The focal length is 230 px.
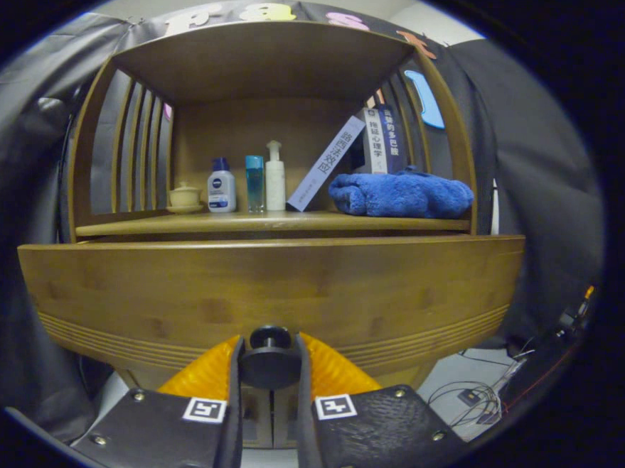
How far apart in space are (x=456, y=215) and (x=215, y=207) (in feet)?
1.51

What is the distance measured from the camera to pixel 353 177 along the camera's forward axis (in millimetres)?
296

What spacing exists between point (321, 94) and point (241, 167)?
0.33m

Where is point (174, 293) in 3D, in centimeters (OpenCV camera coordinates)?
(-9.0, 4.5, 13.0)

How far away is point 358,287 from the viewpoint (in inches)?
5.86

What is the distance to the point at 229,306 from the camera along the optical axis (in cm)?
13.7

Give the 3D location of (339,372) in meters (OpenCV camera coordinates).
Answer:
(0.015, 0.070, 0.087)

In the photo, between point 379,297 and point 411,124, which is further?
point 411,124

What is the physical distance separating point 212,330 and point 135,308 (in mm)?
64

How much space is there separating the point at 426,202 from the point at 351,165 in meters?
0.33

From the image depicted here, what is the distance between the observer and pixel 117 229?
8.14 inches

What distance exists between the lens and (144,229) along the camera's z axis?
0.21 meters

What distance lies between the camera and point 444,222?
0.26 meters

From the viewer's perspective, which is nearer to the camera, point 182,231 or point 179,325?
point 179,325

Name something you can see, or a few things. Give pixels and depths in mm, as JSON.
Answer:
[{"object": "blue cap", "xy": [220, 163], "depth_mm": 469}, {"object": "countertop", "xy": [265, 223], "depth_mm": 227}, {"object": "slim blue-tinted bottle", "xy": [254, 183], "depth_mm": 501}, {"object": "small lidded cup", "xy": [185, 197], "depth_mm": 457}, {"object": "book", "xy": [326, 164], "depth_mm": 420}, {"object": "folded blue towel", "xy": [400, 194], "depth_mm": 248}]

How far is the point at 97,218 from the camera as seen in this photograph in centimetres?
23.5

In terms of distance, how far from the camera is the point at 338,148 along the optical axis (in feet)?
1.38

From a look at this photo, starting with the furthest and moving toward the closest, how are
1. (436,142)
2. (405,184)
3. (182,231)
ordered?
1. (436,142)
2. (405,184)
3. (182,231)
